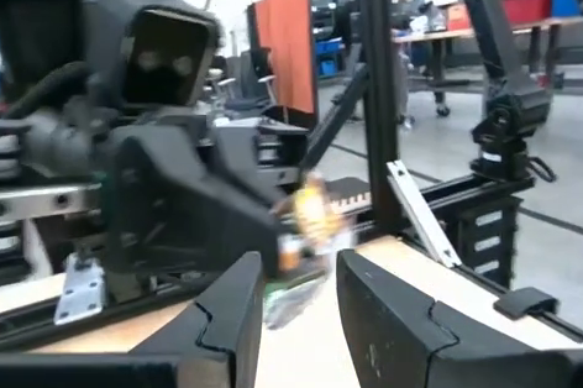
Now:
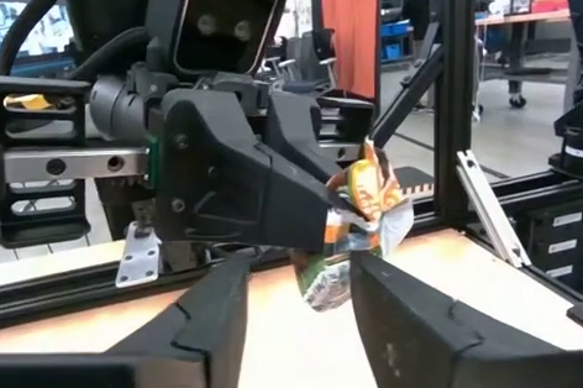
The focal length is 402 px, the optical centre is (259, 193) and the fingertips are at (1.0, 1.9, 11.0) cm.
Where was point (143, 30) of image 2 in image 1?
[81, 64]
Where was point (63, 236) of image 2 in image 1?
[5, 280]
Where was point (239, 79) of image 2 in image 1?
[181, 112]
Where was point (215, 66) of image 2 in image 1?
[156, 98]
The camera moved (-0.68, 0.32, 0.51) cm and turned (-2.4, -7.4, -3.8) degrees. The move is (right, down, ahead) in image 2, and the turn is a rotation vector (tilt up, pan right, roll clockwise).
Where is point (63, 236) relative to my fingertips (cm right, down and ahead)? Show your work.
In image 1: (5, 280)
Lens distortion: small
Corrected for the turn = (5, 280) rotated by (2.4, 7.4, 3.8) degrees = (70, 243)
Shift in x = 70 - 63 = 7 px, too small to triangulate
Estimated depth ≈ 15.0 cm
Right of the camera = (x - centre x) · depth / focal length = (63 - 259) · 15.0 / 402 = -7.3 cm
Down from the camera = (y - centre y) · depth / focal length = (236 - 193) · 15.0 / 402 = 1.6 cm
From the fingertips = (right, down, depth) - fingertips = (-7.3, 1.6, 15.0) - (1.0, 1.9, 11.0) = (-8.3, -0.3, 4.0) cm
Between the fingers? no
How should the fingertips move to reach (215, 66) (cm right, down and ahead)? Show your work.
In image 1: (156, 98)
Lens distortion: too large to triangulate
Estimated depth ≈ 18.6 cm
Right of the camera = (x - centre x) · depth / focal length = (215 - 259) · 18.6 / 402 = -2.0 cm
Down from the camera = (y - centre y) · depth / focal length = (66 - 193) · 18.6 / 402 = -5.9 cm
From the fingertips = (right, down, depth) - fingertips = (-2.0, -5.9, 18.6) - (1.0, 1.9, 11.0) = (-3.0, -7.8, 7.6) cm
Between the fingers? no
